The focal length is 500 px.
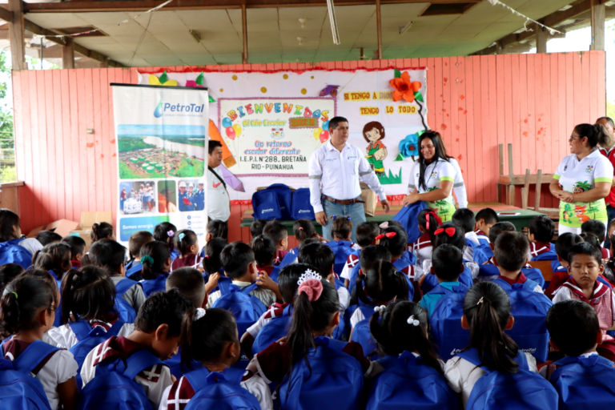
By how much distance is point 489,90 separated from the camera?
6.27 m

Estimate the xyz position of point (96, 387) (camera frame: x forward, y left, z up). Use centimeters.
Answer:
(131, 55, -48)

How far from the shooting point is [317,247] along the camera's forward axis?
2.34m

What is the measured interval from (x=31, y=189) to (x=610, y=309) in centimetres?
638

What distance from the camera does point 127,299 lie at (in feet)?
7.22

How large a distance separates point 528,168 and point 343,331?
5042 mm

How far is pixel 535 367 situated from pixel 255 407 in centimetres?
89

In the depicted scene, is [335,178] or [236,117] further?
[236,117]

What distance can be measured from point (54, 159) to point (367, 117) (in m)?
3.93

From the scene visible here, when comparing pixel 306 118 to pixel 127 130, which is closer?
pixel 127 130

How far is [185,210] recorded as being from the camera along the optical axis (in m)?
4.46

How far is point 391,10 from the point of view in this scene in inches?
266

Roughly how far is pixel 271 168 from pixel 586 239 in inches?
158

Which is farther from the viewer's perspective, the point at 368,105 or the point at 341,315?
the point at 368,105

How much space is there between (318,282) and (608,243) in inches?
115

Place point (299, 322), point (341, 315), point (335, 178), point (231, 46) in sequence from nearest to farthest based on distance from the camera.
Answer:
point (299, 322)
point (341, 315)
point (335, 178)
point (231, 46)

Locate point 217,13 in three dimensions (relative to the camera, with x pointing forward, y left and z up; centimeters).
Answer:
(660, 118, 251)

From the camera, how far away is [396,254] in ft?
8.64

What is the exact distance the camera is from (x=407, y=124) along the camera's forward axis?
6168mm

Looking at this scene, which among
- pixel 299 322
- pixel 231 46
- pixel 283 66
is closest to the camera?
pixel 299 322

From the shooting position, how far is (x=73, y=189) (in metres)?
6.33

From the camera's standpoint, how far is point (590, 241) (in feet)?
8.98

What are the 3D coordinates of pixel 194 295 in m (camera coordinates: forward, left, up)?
(1.94, 0.44, -0.35)
